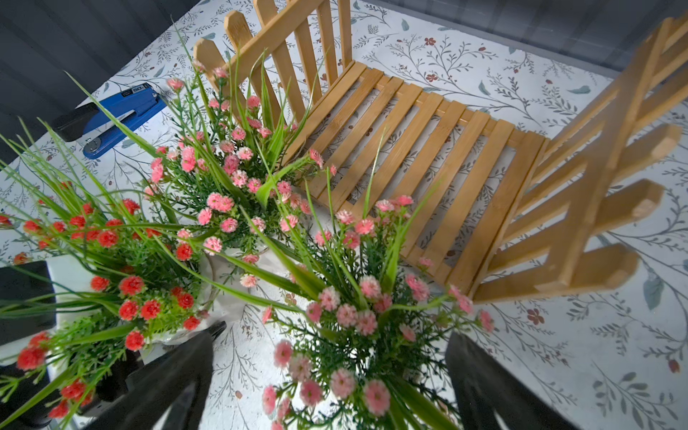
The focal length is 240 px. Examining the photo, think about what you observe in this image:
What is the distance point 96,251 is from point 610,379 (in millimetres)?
426

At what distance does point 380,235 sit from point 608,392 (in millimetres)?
269

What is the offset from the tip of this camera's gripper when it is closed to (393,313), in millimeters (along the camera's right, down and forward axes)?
(32, 2, 39)

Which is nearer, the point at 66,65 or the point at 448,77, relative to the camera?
the point at 448,77

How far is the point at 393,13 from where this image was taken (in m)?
0.443

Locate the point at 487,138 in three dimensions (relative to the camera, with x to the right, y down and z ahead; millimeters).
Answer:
(203, -91, 319)

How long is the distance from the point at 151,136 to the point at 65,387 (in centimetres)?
35.9

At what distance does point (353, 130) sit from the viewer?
33.6 cm

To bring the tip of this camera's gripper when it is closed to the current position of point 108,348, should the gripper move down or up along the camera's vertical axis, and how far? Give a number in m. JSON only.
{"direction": "down", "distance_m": 0.037}

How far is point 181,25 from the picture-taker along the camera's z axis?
0.512 metres

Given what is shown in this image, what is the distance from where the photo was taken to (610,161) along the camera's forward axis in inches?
5.53

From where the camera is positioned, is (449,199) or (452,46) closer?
(449,199)

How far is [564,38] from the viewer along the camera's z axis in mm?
375

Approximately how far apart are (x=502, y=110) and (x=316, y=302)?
1.233ft

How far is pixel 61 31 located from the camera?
16.41 inches

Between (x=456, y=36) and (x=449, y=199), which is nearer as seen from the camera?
(x=449, y=199)

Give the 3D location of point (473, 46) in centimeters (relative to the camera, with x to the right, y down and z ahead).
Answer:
(22.8, -25.4, 39.4)

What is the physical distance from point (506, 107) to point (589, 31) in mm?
171

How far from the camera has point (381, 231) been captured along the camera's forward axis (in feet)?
0.466

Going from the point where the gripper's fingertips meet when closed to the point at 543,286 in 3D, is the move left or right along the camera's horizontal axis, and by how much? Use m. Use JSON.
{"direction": "right", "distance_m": 0.116}

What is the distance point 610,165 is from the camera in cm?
14.0

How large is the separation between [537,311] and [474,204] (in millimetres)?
118

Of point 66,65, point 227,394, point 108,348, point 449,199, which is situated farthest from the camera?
point 66,65

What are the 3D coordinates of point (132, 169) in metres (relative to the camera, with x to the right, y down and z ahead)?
(-0.318, -0.062, 0.379)

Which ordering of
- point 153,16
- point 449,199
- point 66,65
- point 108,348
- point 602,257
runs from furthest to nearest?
point 153,16 → point 66,65 → point 449,199 → point 108,348 → point 602,257

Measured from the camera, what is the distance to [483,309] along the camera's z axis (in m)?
0.253

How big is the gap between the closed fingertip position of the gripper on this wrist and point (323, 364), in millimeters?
32
